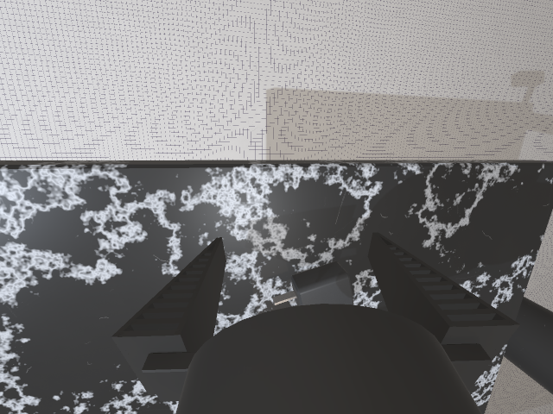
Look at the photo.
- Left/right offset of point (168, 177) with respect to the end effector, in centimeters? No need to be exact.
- Close to 7 centimeters to the left.
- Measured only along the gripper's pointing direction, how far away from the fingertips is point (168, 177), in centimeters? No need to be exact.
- That'd be 2 centimeters.
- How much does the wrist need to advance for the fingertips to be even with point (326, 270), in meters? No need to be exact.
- 0.01 meters or so.
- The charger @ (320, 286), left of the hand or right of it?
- That's right.
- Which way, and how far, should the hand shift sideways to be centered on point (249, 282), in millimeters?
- From here, 30 millimeters to the left.
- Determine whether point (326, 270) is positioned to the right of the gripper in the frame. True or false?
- true
